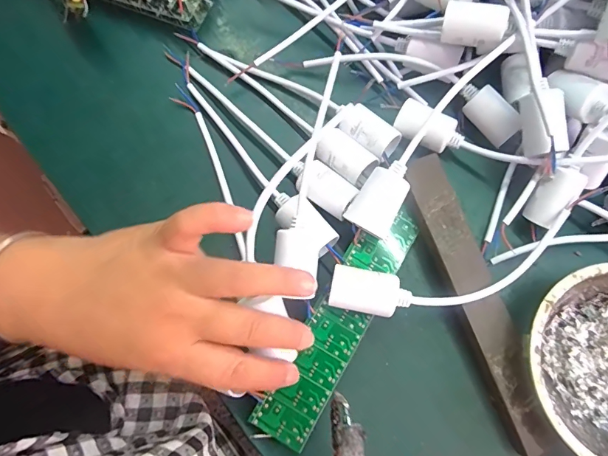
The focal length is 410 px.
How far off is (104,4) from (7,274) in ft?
0.883

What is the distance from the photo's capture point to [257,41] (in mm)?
367

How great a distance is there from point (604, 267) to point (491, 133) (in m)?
0.126

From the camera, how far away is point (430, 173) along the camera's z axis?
28.6 cm

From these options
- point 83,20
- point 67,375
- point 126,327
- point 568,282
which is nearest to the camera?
point 126,327

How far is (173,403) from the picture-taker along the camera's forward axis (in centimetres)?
27.5

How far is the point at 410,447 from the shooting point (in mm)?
273

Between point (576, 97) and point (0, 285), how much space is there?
0.362m

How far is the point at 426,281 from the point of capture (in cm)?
29.9

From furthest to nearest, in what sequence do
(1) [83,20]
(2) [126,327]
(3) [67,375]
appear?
(1) [83,20], (3) [67,375], (2) [126,327]

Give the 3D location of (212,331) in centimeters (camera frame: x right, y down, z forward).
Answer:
(-4.7, 5.4, 21.7)

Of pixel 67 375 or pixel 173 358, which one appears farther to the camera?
pixel 67 375

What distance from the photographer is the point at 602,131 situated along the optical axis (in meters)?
0.263

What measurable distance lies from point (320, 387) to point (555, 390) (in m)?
0.161

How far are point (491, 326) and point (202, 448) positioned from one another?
196mm

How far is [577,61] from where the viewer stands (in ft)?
0.904

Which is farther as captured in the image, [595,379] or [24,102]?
[24,102]

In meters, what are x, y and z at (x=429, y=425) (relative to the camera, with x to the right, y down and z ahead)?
(0.086, 0.135, 0.274)

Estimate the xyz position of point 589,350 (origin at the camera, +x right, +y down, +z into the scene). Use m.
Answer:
(0.196, 0.084, 0.265)

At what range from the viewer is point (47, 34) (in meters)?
0.375

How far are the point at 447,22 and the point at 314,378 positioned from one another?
0.865 feet

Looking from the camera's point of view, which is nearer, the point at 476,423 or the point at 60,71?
the point at 476,423

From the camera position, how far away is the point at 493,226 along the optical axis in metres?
0.302
